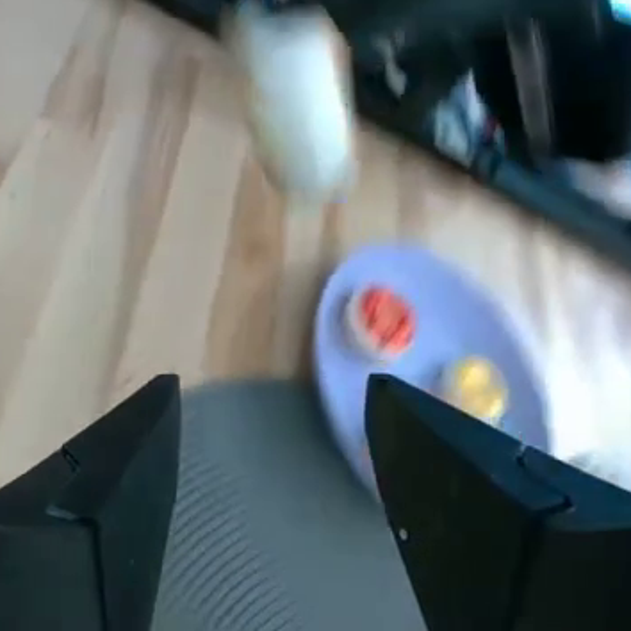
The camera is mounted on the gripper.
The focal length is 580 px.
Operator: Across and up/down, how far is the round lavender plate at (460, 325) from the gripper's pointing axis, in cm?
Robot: right 15.4cm / down 10.2cm
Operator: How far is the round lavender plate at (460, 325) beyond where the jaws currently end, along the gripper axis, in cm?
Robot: 29.2cm
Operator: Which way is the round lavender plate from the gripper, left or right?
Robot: right
